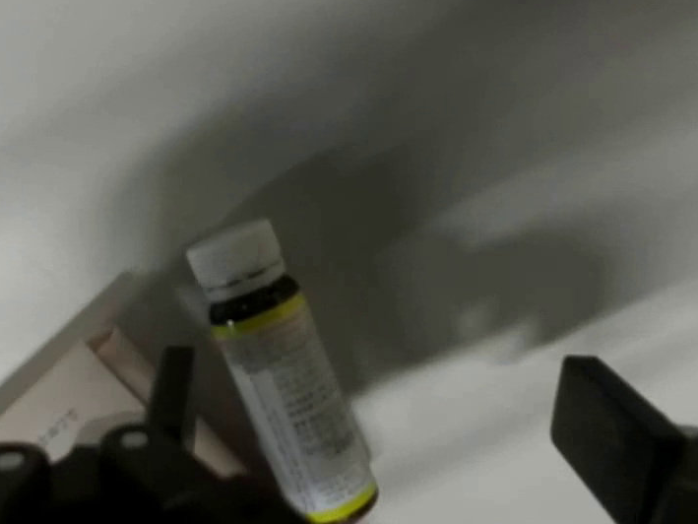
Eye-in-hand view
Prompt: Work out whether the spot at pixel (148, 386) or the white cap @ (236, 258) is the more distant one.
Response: spot at pixel (148, 386)

